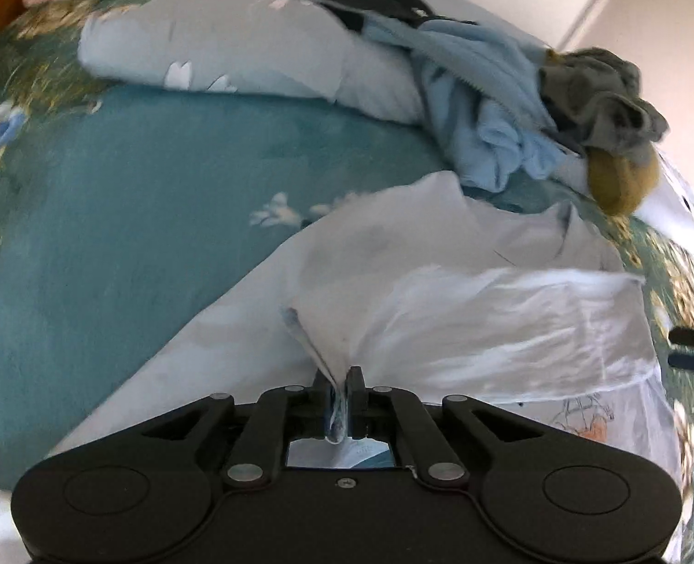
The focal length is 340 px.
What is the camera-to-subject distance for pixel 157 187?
8.05 inches

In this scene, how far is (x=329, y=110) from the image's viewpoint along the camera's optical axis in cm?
29.4

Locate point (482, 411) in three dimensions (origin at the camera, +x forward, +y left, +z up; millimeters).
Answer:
(84, -37, -35)

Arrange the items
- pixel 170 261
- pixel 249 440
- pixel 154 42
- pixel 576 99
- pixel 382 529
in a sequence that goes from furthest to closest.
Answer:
1. pixel 576 99
2. pixel 154 42
3. pixel 170 261
4. pixel 249 440
5. pixel 382 529

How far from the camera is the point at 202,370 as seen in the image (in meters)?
0.157

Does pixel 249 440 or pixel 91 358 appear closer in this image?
pixel 249 440

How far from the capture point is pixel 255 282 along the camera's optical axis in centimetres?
19.1

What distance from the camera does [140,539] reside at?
0.035 m

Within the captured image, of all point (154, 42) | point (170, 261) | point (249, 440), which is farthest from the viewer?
point (154, 42)

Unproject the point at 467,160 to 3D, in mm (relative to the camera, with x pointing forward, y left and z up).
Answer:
(267, -103, 104)

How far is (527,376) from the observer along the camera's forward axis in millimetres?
191

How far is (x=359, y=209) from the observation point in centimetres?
22.3

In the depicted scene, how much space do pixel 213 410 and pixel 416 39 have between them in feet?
1.009

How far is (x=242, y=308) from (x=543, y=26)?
1914 mm

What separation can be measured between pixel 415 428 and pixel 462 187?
0.259 metres

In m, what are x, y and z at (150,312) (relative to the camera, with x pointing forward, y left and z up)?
(0.165, 0.107, -0.016)

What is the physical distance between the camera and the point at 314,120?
0.282m

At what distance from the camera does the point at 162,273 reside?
177 mm

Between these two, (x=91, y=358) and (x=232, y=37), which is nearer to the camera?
(x=91, y=358)

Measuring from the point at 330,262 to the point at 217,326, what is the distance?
0.076 meters

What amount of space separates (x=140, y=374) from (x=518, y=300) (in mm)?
235

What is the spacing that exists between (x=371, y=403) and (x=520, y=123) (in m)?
0.254

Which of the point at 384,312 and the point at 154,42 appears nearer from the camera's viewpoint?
the point at 384,312
